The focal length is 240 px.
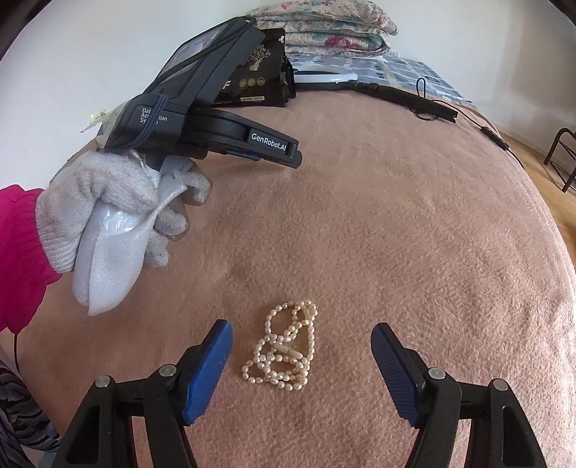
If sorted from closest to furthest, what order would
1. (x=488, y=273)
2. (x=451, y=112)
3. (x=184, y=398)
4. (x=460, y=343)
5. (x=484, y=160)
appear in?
1. (x=184, y=398)
2. (x=460, y=343)
3. (x=488, y=273)
4. (x=484, y=160)
5. (x=451, y=112)

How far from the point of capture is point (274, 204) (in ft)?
0.713

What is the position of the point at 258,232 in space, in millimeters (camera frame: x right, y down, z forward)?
(-24, -1, 197)

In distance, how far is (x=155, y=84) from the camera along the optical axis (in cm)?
12.4

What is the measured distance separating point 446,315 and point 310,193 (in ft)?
0.511

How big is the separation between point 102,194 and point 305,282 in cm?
14.4

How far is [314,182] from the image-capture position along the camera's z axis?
0.233m

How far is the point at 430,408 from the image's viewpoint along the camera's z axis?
5.0cm

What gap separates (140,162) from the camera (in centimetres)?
12.2

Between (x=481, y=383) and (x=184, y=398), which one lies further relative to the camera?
(x=481, y=383)

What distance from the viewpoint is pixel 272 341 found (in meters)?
0.137

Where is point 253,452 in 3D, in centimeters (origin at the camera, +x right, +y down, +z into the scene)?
(-2.2, 12.5, 9.5)

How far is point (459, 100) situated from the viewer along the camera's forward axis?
1.664 feet

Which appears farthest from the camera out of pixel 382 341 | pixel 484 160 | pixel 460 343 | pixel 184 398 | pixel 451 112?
pixel 451 112

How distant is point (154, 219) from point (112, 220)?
0.029m

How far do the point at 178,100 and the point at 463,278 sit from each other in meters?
0.231

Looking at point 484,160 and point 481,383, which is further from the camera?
point 484,160

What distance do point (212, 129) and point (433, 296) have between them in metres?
0.181

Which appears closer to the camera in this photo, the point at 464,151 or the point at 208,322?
the point at 208,322

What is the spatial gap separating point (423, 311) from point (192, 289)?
0.169 metres

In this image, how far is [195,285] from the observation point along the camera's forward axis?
171 mm

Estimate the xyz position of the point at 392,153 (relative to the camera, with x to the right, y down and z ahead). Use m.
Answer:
(0.125, -0.101, 0.264)

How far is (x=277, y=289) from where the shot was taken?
16.4 centimetres
